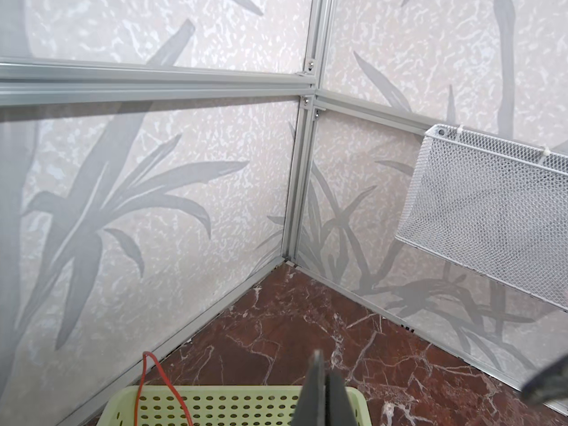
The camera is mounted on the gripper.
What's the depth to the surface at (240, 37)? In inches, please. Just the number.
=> 18
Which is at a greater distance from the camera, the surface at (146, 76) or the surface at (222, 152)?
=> surface at (222, 152)
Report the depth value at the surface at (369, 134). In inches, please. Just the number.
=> 23
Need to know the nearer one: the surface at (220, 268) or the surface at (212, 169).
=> surface at (212, 169)
